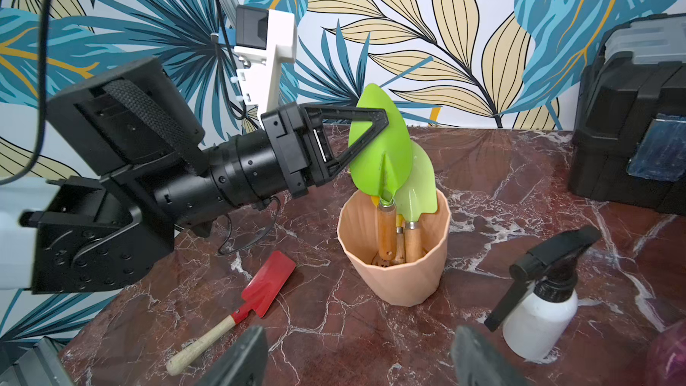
1. If a caption for this image read 'the lime-green plastic-headed spade near 381,166 is on the left, the white spray bottle near 536,308 is on the right', would the caption contain an error?
A: no
B: yes
A
2. Is the white spray bottle near 536,308 most distant from the left or right edge of the photo?
A: left
B: right
A
